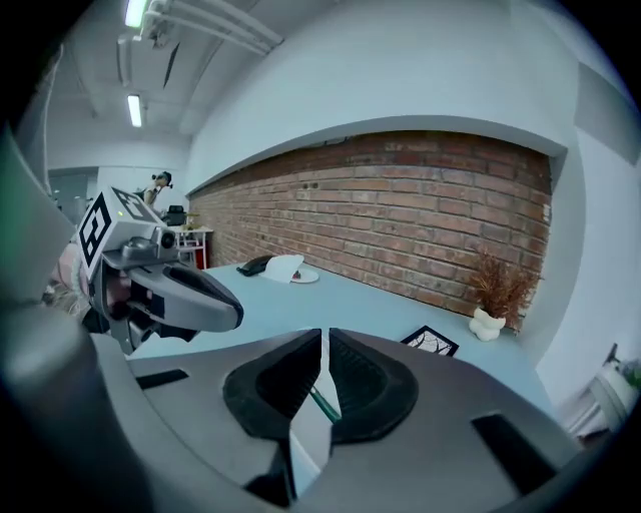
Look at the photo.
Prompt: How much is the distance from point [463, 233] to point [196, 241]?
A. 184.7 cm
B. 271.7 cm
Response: B

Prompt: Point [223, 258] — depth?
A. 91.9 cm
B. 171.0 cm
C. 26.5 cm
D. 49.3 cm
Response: B

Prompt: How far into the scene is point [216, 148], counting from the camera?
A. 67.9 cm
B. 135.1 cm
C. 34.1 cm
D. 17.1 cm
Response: B

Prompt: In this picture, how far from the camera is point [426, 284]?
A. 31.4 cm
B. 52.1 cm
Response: B

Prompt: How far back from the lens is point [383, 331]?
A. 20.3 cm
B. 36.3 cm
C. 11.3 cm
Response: B

